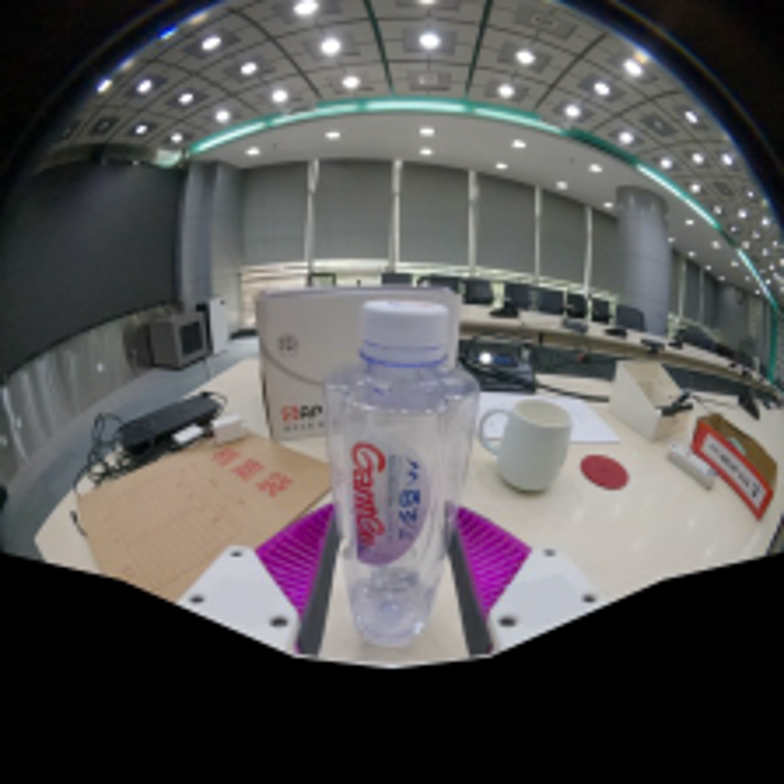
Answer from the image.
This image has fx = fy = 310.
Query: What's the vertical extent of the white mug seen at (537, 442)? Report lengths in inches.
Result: Its top is 3.9 in up.
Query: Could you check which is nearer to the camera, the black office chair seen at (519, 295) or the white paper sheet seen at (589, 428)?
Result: The white paper sheet sits closer.
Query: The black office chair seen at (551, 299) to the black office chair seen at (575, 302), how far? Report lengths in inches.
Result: ~32.3 in
